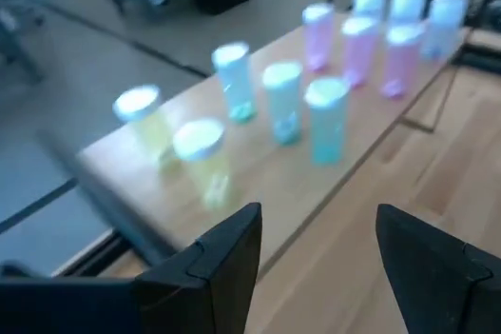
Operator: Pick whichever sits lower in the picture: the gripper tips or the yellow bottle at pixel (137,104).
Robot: In the picture, the gripper tips appear lower than the yellow bottle at pixel (137,104).
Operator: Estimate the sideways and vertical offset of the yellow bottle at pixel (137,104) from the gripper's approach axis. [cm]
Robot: The gripper should go 12.8 cm left and 2.0 cm up.
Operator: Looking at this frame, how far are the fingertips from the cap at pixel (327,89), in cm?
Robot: I'd put it at 11.7 cm.
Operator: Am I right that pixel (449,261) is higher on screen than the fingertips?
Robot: No.
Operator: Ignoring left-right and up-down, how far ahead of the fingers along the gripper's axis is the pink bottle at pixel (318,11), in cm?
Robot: 25.3 cm in the pointing direction.
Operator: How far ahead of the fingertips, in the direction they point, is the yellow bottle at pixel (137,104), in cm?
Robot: The yellow bottle at pixel (137,104): 13.1 cm.
